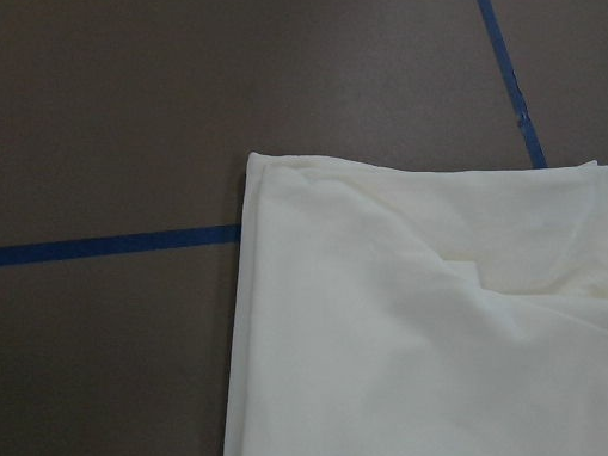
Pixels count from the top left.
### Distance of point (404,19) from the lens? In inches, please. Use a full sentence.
Measured from the camera, point (404,19) is 14.8 inches away.

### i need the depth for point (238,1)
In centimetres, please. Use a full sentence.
The camera is separated from point (238,1) by 36.1 centimetres.

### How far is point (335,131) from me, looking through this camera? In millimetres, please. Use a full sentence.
Point (335,131) is at a depth of 338 millimetres.

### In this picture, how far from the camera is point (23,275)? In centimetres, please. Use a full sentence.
From the lens, point (23,275) is about 28.5 centimetres away.

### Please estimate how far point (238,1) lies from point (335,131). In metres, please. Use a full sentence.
The distance of point (238,1) from point (335,131) is about 0.109 metres.

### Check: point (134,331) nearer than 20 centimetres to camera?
no

